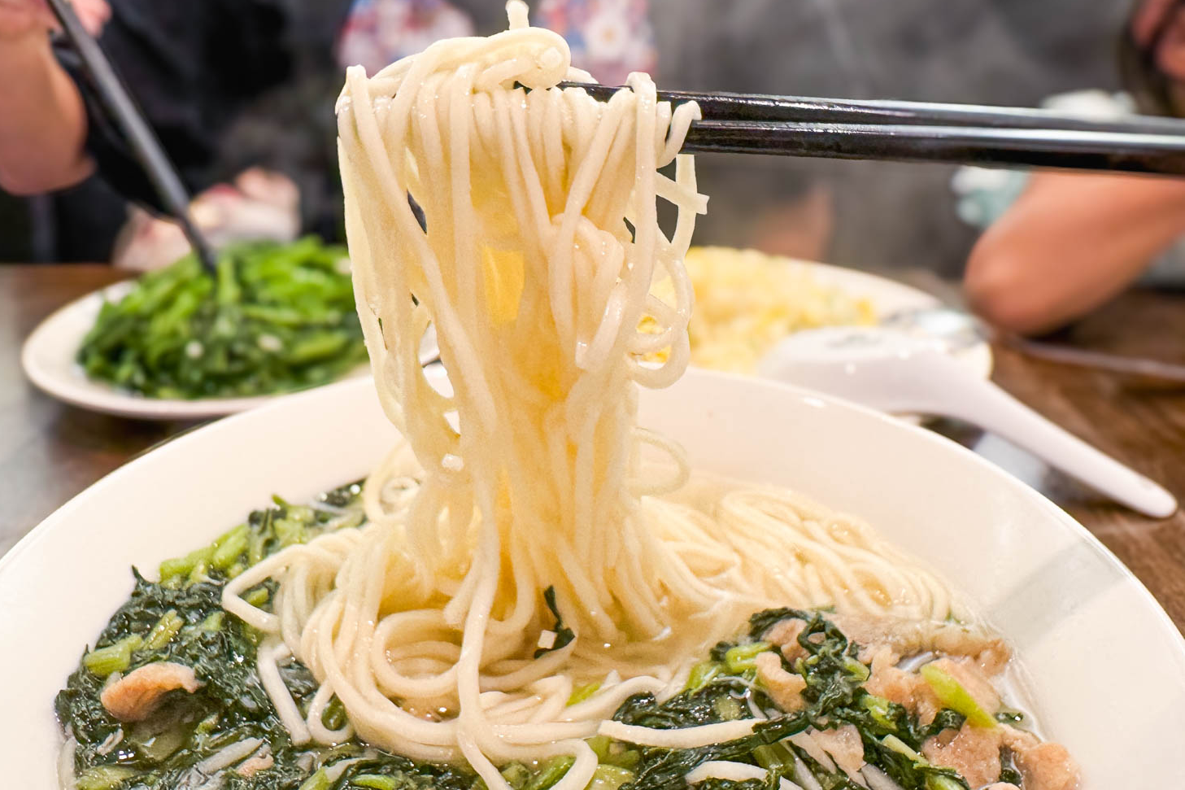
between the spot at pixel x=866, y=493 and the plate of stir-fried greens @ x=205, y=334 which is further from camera That's the plate of stir-fried greens @ x=205, y=334.
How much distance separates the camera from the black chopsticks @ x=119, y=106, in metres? Maybe 0.524 m.
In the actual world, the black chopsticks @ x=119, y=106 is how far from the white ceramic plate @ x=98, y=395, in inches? Roughly 5.3 in.
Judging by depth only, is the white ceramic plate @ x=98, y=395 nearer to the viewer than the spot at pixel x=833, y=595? no
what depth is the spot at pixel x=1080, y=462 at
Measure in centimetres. Its depth is about 46.0 cm.
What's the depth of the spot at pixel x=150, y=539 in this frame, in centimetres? About 39.4 cm from the camera.
